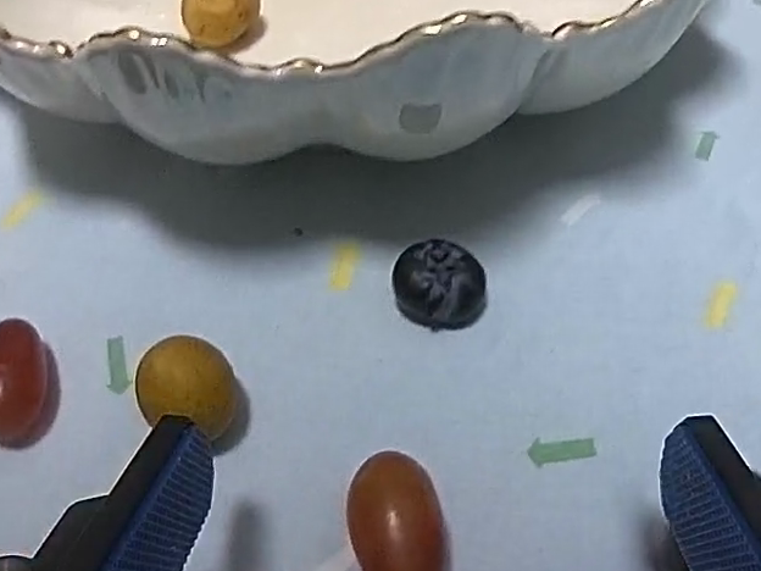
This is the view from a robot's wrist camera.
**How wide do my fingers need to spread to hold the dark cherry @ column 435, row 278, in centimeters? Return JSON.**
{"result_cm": 2.2}

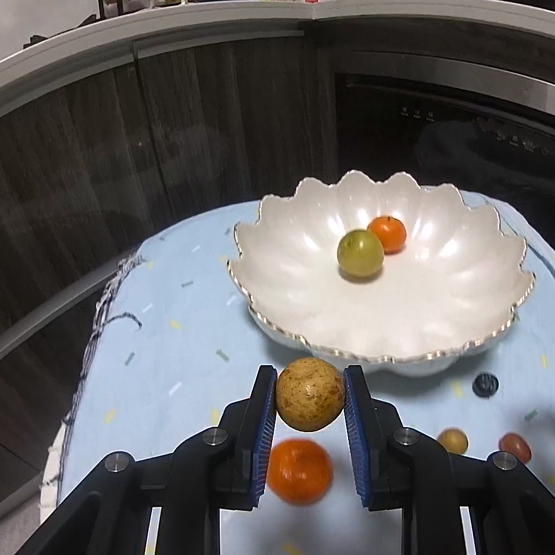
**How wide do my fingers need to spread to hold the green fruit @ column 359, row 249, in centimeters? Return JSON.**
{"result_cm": 4.7}

